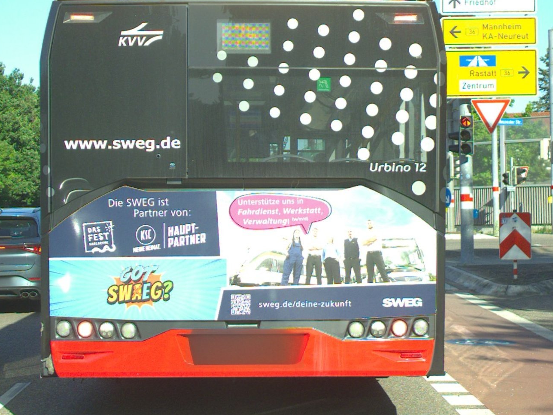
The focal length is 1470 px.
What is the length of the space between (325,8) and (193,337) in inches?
85.4

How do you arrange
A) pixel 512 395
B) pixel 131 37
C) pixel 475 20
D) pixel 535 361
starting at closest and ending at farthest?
pixel 131 37 → pixel 512 395 → pixel 535 361 → pixel 475 20

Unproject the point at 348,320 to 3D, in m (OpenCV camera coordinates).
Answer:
(0.44, 0.69, 9.06)

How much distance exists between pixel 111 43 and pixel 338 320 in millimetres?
2195

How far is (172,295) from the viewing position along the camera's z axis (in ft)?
29.7

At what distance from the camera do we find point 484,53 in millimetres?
30686

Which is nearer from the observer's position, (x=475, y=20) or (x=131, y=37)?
(x=131, y=37)

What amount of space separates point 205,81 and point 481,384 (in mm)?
4364

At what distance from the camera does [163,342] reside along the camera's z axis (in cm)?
907

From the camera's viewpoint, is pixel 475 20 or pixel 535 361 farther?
pixel 475 20

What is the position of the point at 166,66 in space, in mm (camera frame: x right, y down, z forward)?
(-674, -860, 9061)

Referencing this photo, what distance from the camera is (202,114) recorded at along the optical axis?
29.8ft

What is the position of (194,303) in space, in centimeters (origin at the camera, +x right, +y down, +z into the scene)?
(-50, 58, 904)

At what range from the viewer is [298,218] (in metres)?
9.04

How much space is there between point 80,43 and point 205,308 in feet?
5.91

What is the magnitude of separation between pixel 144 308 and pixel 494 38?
74.4ft

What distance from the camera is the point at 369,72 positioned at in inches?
357

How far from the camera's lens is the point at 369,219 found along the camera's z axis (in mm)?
9060

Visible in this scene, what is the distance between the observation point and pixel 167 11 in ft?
29.8

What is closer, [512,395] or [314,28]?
[314,28]

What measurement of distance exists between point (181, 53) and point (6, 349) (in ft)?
22.6

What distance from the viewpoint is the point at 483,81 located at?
1208 inches

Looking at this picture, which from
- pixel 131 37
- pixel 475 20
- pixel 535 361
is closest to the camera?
pixel 131 37
